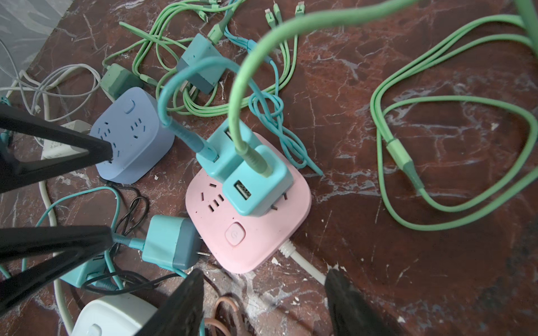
Q: Sliding the pink socket at <262, 247> straight sideways in the image until it meets the blue socket at <131, 137>, which direction would it travel: left or right?
A: left
Q: Turn the image a quarter turn anticlockwise: which of the pink socket at <262, 247> or the blue socket at <131, 137> is then nearer the right-hand edge?
A: the pink socket
Q: Which way should the blue socket at <131, 137> slide to reach the farther side edge of the photo, left or right?
A: right
